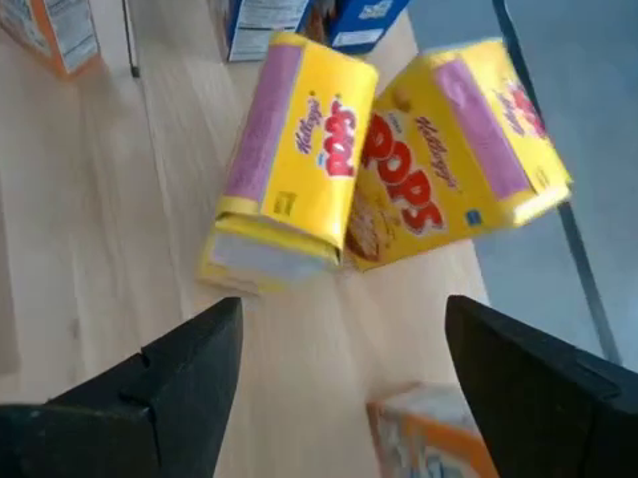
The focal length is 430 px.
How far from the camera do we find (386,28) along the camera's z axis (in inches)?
10.79

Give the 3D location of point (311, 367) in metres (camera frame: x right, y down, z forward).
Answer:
(-0.004, 0.072, 0.243)

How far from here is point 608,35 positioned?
2.076 meters

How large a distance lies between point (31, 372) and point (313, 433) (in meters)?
0.231

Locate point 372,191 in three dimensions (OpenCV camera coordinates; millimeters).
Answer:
(27, -24, 220)

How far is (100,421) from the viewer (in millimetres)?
47

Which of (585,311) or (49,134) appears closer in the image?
(49,134)

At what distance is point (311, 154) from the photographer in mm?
147

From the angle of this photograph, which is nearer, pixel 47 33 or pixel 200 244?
pixel 200 244

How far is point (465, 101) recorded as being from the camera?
15.8 centimetres

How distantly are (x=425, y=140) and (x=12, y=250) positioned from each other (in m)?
0.330

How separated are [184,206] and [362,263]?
4.24 inches

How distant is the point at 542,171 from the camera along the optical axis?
0.158 metres

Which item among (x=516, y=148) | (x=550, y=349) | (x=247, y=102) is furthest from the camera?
(x=247, y=102)

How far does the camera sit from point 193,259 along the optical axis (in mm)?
234

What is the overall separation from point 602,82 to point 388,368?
7.483 ft

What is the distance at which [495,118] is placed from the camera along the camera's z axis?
157mm
